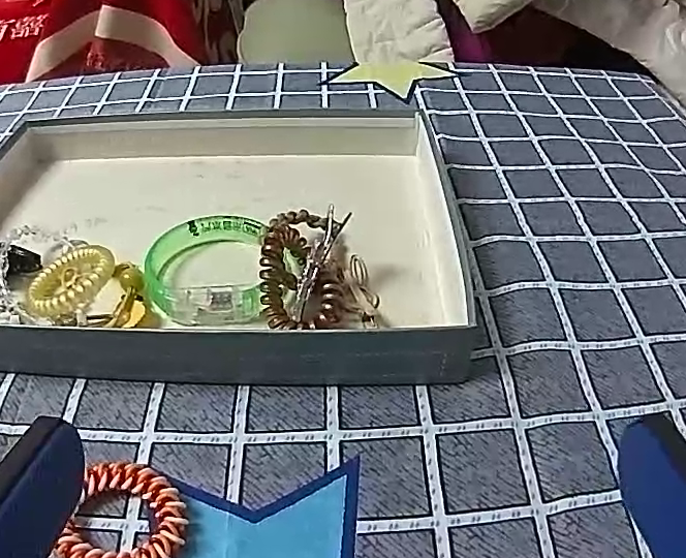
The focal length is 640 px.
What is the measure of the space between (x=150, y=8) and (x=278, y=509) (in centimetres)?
95.1

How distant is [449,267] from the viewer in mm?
327

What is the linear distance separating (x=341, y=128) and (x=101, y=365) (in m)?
0.236

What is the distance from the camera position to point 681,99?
2.467ft

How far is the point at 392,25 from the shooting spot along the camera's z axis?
75.0 cm

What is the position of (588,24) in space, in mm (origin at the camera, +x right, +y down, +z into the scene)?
(323, -331, 744)

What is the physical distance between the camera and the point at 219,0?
1.115 metres

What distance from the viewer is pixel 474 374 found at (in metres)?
0.284

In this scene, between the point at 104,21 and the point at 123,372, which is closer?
the point at 123,372

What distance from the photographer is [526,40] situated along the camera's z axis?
0.749m

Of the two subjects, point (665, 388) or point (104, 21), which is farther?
point (104, 21)

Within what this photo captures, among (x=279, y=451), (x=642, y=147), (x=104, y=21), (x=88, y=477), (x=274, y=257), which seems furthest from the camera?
(x=104, y=21)

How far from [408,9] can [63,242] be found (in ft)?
1.842

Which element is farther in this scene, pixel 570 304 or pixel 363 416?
pixel 570 304

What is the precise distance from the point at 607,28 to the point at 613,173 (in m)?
0.434

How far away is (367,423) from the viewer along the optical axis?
10.43 inches

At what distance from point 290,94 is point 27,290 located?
290mm

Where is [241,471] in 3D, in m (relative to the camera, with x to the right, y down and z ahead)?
(-0.041, 0.078, 0.245)

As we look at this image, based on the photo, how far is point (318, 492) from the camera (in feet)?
0.783

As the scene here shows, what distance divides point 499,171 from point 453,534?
272mm

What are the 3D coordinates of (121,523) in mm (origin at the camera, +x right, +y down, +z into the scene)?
(-86, 96, 224)

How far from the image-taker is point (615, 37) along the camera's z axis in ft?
2.439

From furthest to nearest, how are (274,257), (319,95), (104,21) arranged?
1. (104,21)
2. (319,95)
3. (274,257)
